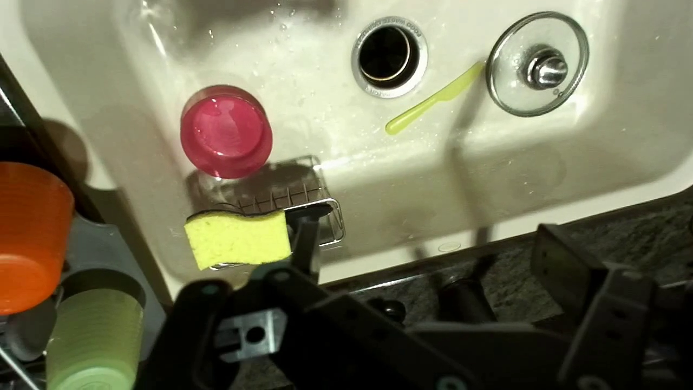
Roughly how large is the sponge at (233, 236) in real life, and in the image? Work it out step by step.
Physical size ~ 11.4 cm
Opposite edges: (189, 241), (286, 232)
Size in pixels = sqrt((286 - 189)**2 + (241 - 232)**2) = 97 px
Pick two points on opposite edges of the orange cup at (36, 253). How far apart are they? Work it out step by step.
Physical size ~ 9.8 cm
Opposite edges: (36, 167), (36, 304)
Size in pixels = 304 - 167 = 137 px
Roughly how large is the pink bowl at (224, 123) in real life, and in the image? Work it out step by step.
Physical size ~ 12.9 cm
Opposite edges: (226, 85), (226, 177)
Size in pixels = 177 - 85 = 92 px
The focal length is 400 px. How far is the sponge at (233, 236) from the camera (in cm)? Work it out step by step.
Distance = focal length * physical size / size in pixels = 400 * 11.4 / 97 = 47.0 cm
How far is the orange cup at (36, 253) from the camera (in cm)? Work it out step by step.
Distance = focal length * physical size / size in pixels = 400 * 9.8 / 137 = 28.6 cm
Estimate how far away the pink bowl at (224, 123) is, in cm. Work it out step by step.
Distance = focal length * physical size / size in pixels = 400 * 12.9 / 92 = 56.1 cm
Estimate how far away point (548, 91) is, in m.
0.648
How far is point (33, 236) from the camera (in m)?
0.251
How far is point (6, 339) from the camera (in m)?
0.266
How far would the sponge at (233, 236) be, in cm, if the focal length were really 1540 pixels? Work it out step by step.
Distance = focal length * physical size / size in pixels = 1540 * 11.4 / 97 = 181.0 cm
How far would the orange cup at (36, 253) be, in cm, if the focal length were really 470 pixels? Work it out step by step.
Distance = focal length * physical size / size in pixels = 470 * 9.8 / 137 = 33.6 cm
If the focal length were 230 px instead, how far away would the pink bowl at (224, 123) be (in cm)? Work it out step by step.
Distance = focal length * physical size / size in pixels = 230 * 12.9 / 92 = 32.2 cm
